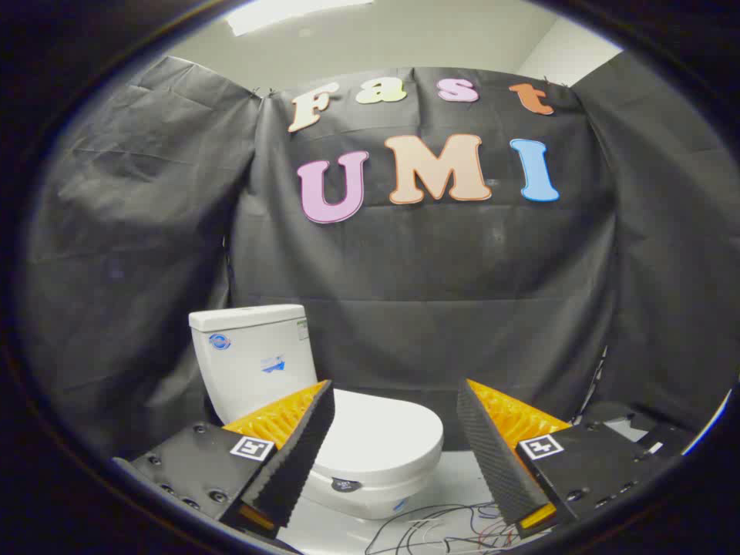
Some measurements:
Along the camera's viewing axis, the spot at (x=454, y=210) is 79 cm out.
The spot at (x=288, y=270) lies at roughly 96 cm from the camera.
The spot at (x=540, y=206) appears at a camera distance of 71 cm.
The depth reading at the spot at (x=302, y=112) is 95 cm.
